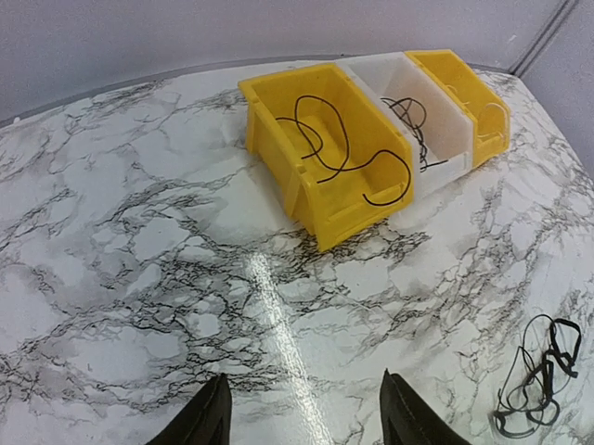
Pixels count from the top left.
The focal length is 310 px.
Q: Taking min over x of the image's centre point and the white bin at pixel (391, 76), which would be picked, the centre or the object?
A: The centre.
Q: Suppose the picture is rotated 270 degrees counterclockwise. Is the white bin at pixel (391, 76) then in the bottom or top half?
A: Bottom.
